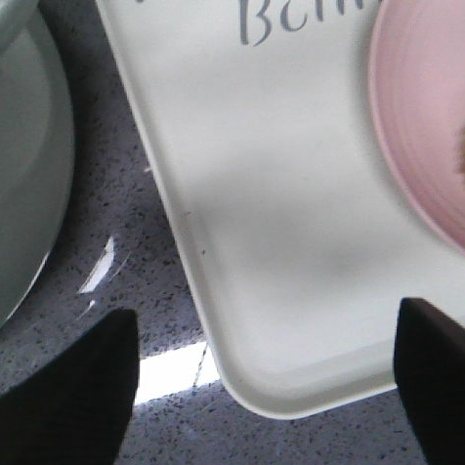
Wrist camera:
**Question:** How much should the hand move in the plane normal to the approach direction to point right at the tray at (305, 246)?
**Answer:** 2.3 cm to the right, 3.3 cm down.

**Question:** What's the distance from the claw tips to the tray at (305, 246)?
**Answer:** About 12.7 cm.

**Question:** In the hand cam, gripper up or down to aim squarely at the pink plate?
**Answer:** Up.

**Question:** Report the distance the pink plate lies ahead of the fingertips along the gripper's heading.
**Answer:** About 16.2 cm.

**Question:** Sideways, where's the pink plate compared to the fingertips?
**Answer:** 9.2 cm to the right.

